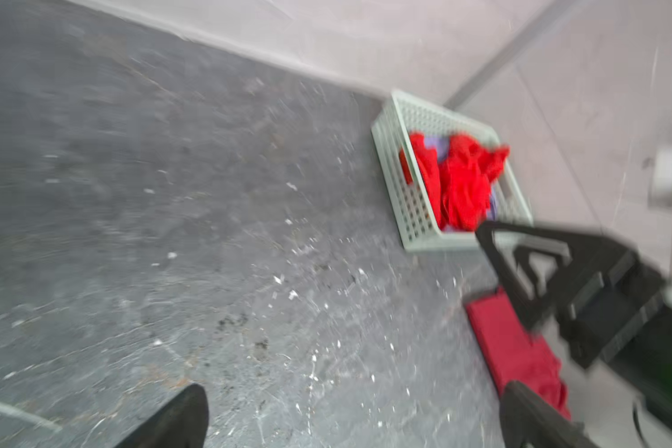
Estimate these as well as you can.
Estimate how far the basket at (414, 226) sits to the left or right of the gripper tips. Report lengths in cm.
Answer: right 10.1 cm
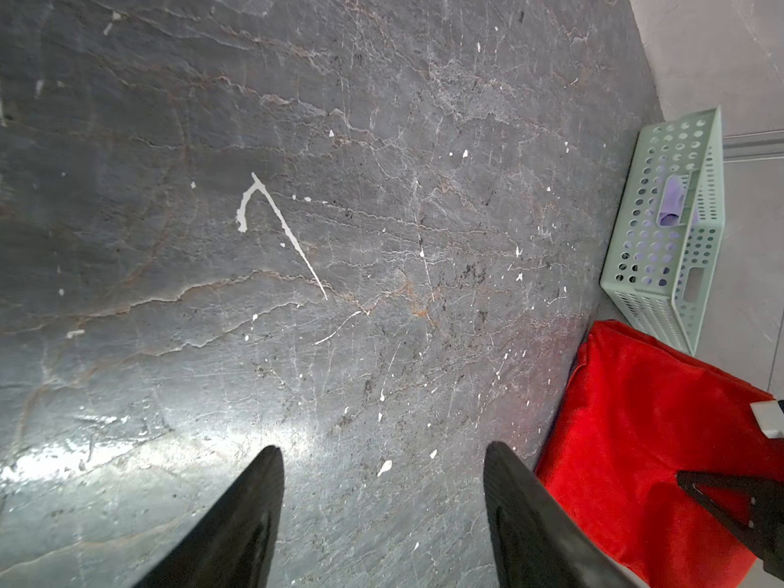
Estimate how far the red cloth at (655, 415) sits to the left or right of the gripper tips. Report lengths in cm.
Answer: right 31.8 cm
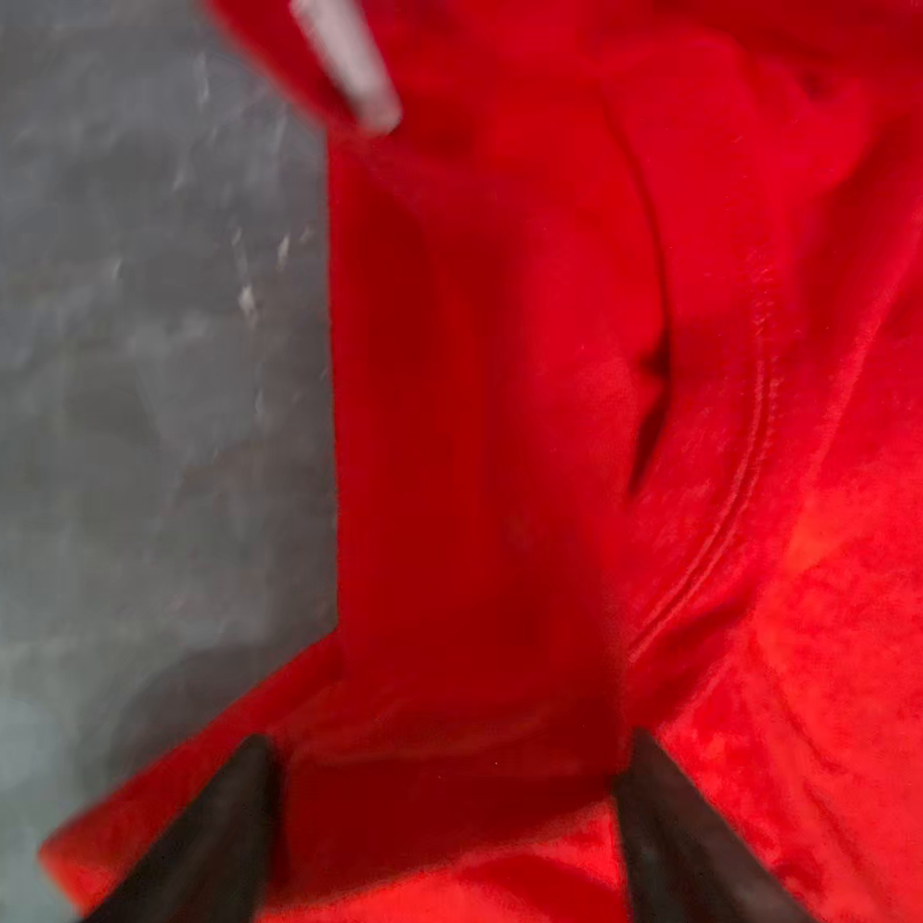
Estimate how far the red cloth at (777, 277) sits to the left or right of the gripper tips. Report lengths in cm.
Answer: right 6.4 cm
